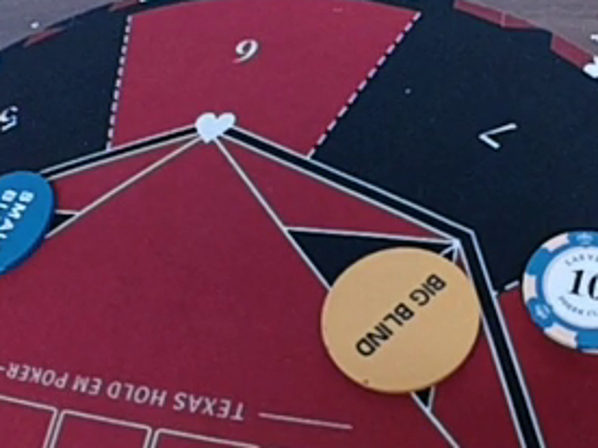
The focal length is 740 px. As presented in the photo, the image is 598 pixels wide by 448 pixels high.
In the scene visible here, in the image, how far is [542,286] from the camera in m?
0.208

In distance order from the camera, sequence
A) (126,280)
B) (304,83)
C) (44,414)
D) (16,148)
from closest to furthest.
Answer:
(44,414) < (126,280) < (304,83) < (16,148)

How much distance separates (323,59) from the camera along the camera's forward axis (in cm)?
29.9

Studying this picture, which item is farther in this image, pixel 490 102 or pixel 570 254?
pixel 490 102

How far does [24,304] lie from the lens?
263 mm

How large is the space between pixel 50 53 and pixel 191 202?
0.457 feet

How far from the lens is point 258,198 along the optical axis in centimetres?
26.4

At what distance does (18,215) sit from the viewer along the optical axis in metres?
0.284

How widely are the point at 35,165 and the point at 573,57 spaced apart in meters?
0.225

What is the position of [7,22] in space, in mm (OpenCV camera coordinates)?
(-164, -113, 381)

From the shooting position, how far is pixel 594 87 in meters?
0.261

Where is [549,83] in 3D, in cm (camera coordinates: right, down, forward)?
(9.4, -5.5, 26.7)

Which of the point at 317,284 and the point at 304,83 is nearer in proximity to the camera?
the point at 317,284

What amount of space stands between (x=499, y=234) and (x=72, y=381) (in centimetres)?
15.1

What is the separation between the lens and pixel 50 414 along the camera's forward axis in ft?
0.766

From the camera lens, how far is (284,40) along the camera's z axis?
12.27 inches

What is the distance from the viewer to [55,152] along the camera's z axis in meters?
0.305

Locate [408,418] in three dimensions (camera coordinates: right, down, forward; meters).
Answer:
(0.031, 0.056, 0.205)

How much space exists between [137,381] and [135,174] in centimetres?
8.8

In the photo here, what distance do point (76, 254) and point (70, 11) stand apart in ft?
0.537

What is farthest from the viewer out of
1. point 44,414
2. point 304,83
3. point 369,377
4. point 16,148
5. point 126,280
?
point 16,148

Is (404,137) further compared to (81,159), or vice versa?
(81,159)

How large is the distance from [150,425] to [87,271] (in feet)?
0.223
